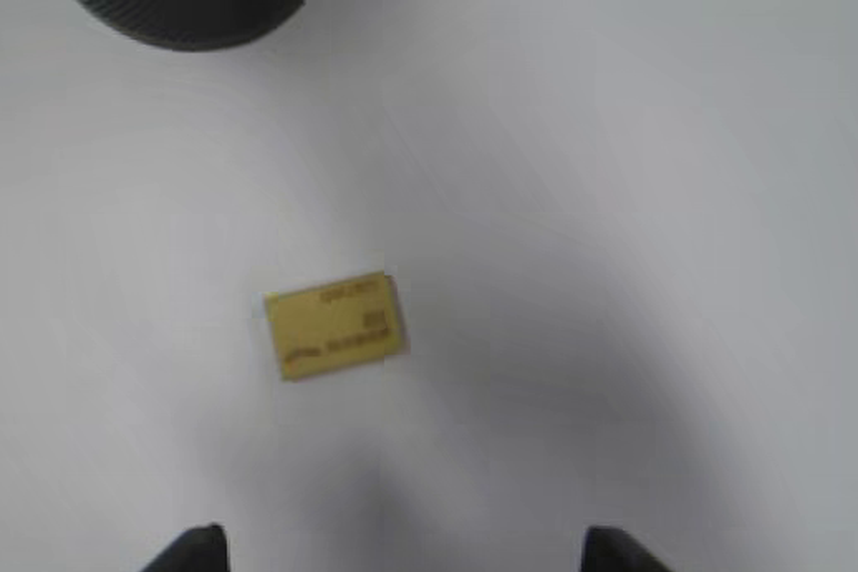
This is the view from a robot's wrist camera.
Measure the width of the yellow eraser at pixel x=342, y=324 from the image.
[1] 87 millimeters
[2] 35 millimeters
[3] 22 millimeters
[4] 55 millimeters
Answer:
3
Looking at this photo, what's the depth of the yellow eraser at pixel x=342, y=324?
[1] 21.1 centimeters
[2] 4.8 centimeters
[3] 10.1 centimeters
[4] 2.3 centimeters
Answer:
1
